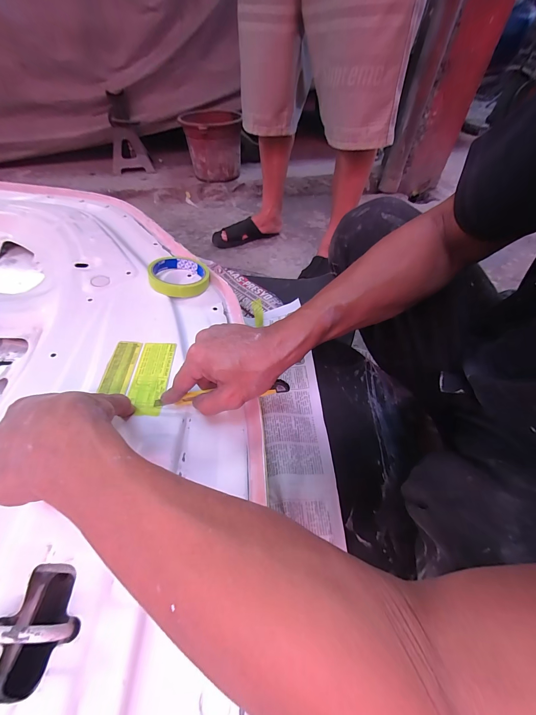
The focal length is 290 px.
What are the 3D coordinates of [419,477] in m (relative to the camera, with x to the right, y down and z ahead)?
(0.122, 0.096, 0.233)

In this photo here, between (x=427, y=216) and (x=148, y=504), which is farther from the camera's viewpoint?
(x=427, y=216)

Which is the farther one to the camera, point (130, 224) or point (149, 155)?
point (149, 155)

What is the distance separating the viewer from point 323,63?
0.589 metres

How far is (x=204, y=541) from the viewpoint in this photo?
136 mm

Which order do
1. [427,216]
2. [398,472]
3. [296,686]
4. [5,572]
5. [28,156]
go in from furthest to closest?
[28,156] > [398,472] > [427,216] > [5,572] > [296,686]

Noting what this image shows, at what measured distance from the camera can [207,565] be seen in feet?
0.423

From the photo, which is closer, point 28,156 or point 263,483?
point 263,483

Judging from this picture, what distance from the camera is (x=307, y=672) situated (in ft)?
0.348

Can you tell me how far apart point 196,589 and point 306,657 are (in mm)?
50

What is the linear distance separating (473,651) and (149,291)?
473 millimetres

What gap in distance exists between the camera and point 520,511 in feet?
0.515

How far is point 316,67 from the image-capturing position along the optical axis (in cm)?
60.9

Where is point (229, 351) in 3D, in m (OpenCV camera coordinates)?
(-0.035, -0.005, 0.264)

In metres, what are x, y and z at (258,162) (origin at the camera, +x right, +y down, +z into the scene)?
(-0.054, -1.067, 1.580)

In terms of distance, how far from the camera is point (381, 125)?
61.7 centimetres

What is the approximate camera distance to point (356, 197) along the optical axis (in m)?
0.849

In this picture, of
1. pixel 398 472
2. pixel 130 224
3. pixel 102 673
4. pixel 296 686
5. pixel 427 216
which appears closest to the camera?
pixel 296 686

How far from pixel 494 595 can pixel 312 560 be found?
71 millimetres

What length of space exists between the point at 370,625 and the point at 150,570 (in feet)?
0.324

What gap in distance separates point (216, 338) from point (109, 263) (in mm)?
332

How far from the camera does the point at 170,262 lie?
0.483 m
